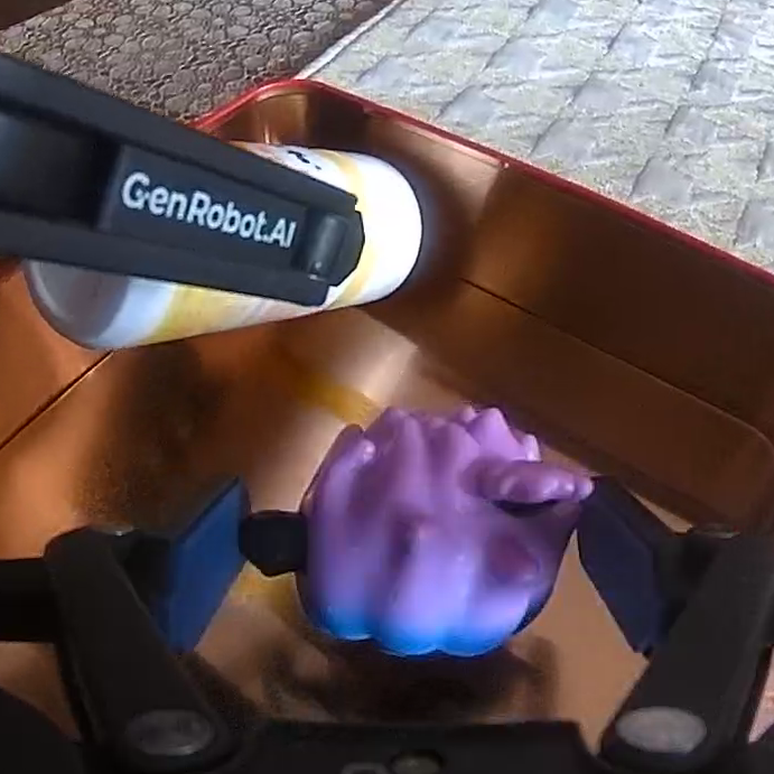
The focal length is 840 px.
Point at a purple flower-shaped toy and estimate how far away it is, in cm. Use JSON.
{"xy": [438, 525], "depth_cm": 12.4}
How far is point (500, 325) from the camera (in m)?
0.25
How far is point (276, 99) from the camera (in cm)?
24.1
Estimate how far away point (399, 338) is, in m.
0.25
